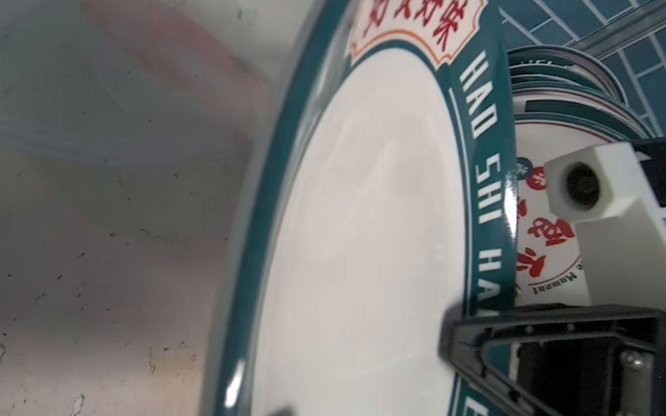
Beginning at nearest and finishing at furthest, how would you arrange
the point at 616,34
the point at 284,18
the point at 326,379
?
1. the point at 326,379
2. the point at 284,18
3. the point at 616,34

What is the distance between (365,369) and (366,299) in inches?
0.78

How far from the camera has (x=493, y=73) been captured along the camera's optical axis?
185 millimetres

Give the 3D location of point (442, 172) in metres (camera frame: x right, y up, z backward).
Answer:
(0.039, 0.012, -0.178)

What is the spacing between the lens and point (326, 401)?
0.117 m

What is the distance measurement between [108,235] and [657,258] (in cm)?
26.8

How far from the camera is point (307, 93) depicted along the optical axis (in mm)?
63

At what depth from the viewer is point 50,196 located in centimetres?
23.7

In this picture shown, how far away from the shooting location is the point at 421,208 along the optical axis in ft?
0.554

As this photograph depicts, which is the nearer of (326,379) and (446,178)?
(326,379)

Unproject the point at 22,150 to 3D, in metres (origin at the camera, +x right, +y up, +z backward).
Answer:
(-0.181, 0.031, -0.232)

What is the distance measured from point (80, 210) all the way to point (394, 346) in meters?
0.197

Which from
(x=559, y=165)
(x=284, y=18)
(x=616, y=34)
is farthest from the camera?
(x=616, y=34)

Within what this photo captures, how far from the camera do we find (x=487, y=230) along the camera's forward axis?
0.211 m

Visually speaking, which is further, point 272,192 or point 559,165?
point 559,165

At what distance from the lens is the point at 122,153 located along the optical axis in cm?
27.8

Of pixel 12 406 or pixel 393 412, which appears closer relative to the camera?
pixel 393 412

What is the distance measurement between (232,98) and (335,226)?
28.4 centimetres

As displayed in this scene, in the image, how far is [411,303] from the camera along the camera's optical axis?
0.167 meters

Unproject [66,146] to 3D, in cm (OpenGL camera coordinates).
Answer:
(-16.5, 3.5, -25.2)

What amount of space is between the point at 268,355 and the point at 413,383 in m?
0.096

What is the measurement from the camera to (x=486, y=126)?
19.5 centimetres

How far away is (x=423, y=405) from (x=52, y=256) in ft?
0.655
